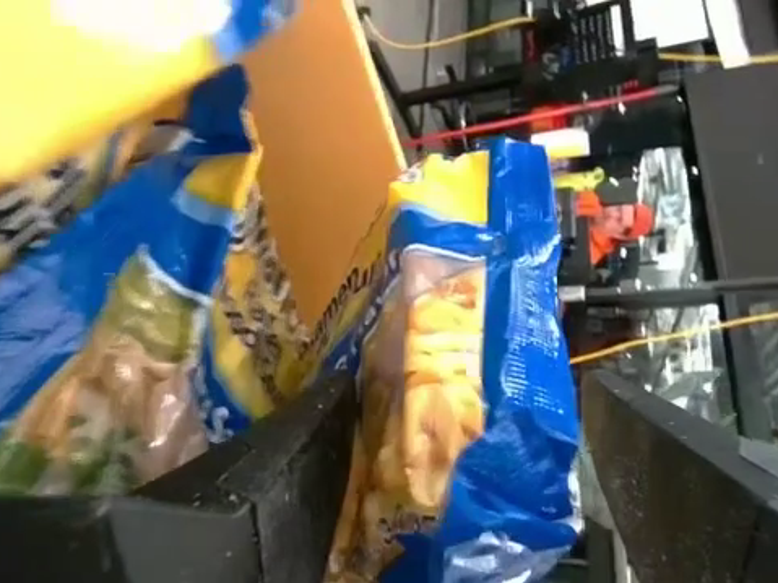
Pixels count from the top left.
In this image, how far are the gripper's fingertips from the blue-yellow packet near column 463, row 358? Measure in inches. 0.8
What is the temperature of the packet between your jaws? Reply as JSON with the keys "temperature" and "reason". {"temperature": null, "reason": "I can't tell the temperature of the packet from a photo."}
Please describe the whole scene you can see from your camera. Two dark gripper jaws are at the bottom of the view, with a shiny blue and yellow packet between them. More blue and yellow packaging is on the left, in front of a plain orange-yellow panel. The background is a cluttered, blurry area with dark bars, shelves and yellow and red cables or strips.
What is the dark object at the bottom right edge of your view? One of my gripper's jaws.
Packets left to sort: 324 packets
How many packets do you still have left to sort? I have 324 packets left to sort.
